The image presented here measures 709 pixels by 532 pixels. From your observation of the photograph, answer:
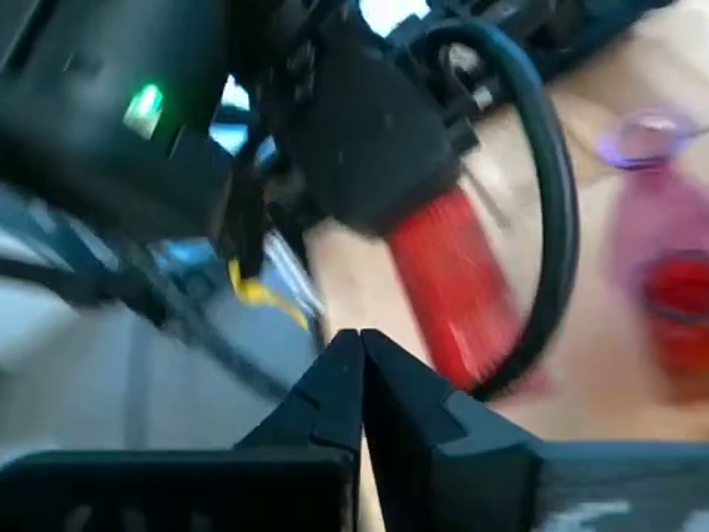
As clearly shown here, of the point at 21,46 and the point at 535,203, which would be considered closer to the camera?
the point at 21,46

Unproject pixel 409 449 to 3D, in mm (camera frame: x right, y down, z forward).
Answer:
(8, 26, 69)

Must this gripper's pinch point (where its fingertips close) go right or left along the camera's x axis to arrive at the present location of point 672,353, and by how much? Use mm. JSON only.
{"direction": "right", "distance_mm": 196}

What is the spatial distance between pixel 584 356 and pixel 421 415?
313mm

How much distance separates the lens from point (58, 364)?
2.568 meters

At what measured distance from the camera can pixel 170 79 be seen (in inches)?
4.65

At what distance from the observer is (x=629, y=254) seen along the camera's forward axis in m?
0.354

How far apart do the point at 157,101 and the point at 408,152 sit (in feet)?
0.271

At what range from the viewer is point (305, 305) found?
0.567 meters

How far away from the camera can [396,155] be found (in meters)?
0.165

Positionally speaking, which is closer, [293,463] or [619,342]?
[293,463]

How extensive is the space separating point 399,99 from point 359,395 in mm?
117

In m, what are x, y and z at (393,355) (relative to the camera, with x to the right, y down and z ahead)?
(0.007, 0.016, 0.088)

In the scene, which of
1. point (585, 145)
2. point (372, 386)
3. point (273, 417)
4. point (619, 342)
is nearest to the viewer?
point (273, 417)

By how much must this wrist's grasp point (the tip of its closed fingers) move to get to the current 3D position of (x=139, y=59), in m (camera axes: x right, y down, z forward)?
(-0.054, -0.069, 0.003)

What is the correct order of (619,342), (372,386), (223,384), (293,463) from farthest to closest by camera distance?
(223,384)
(619,342)
(372,386)
(293,463)

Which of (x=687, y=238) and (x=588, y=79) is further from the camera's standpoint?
(x=588, y=79)

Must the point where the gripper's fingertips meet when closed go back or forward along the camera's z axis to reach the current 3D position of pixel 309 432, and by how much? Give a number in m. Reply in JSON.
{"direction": "back", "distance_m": 0.049}

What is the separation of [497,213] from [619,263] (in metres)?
0.146

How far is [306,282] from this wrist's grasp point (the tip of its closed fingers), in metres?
0.467

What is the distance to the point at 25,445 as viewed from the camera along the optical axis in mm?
2369

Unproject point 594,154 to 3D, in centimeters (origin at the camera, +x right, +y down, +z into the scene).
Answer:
(21.8, -10.2, 45.5)

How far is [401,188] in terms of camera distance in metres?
0.167

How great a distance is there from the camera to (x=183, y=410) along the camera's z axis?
1.810 meters

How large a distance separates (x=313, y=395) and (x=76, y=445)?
2549mm

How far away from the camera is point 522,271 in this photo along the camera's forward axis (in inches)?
17.35

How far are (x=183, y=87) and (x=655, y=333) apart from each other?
32.5cm
